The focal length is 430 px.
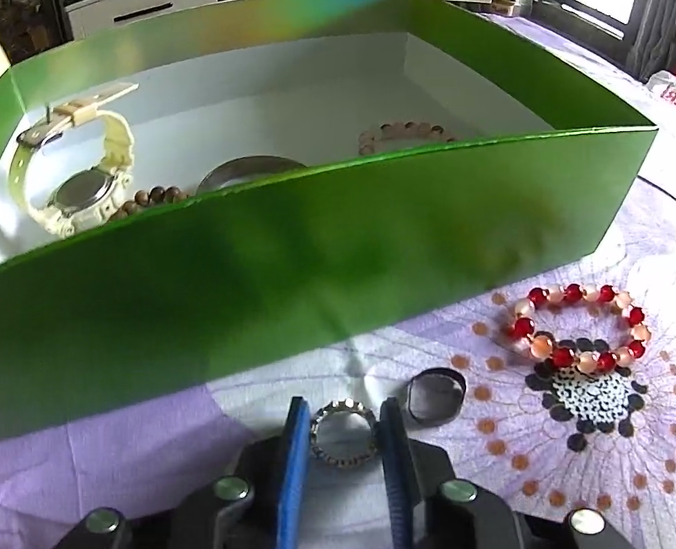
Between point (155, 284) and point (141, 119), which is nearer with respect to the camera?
point (155, 284)

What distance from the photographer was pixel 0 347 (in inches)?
3.35

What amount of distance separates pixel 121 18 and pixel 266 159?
1.650 metres

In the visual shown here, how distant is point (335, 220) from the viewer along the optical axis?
0.335 feet

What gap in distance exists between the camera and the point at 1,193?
0.553 ft

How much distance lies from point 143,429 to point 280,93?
23.1cm

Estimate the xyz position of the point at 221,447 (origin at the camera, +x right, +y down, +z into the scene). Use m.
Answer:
(-0.037, 0.053, 0.121)

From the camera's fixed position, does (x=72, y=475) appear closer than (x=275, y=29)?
Yes

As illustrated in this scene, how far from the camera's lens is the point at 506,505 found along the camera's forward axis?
0.070 metres

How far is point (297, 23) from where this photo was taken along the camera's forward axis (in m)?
0.244

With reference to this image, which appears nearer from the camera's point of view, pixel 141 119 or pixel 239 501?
pixel 239 501

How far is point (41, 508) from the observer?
99mm

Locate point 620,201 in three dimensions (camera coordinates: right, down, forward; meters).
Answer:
(0.122, -0.034, 0.153)

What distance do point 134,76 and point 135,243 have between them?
20.6 centimetres

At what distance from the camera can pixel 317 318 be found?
132 millimetres

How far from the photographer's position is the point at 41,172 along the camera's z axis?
22.1cm

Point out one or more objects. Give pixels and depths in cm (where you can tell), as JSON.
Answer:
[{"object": "dark ring", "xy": [434, 397]}, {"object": "cream watch", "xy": [81, 190], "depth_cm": 17.9}, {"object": "green box", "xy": [274, 273], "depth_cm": 10.8}, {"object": "beaded silver ring", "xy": [343, 435]}]

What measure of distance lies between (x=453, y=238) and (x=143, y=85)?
0.729 feet
